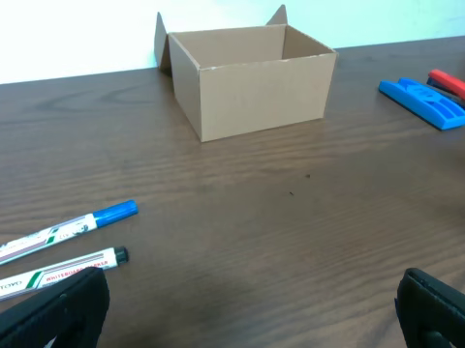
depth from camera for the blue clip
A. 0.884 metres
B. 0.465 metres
B.
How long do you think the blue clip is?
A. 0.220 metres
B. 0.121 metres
B.
